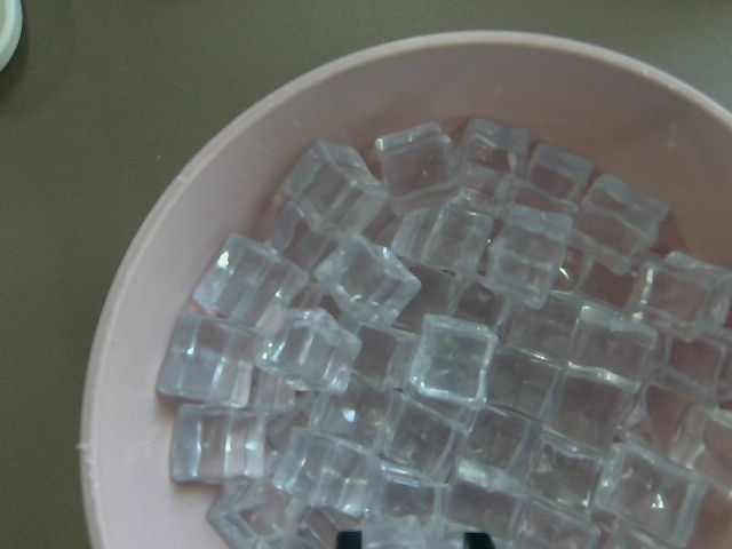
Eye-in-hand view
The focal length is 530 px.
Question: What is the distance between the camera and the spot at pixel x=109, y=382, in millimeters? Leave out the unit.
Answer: 132

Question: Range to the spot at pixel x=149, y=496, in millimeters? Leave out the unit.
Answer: 144

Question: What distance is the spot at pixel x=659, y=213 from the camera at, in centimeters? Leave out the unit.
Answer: 17.2

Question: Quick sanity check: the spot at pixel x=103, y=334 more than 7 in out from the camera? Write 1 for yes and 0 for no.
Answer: 0

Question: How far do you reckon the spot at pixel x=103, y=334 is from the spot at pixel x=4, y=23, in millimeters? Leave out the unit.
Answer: 178

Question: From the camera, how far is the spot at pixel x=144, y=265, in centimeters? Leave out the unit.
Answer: 13.3

